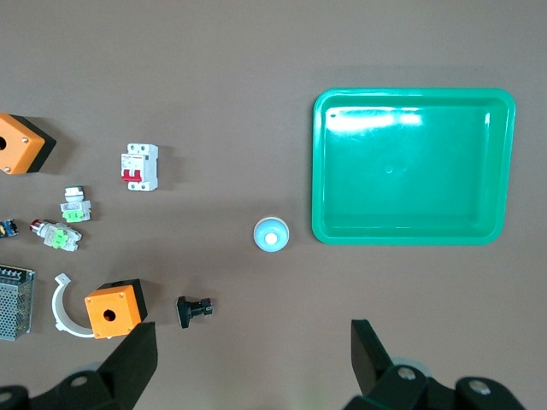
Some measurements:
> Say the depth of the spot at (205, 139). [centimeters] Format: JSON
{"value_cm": 58.1}
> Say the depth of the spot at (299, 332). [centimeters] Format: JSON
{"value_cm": 63.4}
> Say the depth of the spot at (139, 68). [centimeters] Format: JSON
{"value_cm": 56.4}
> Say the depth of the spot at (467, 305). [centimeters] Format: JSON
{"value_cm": 61.9}
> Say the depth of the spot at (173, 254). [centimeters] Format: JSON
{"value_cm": 61.5}
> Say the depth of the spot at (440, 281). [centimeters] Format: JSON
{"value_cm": 61.3}
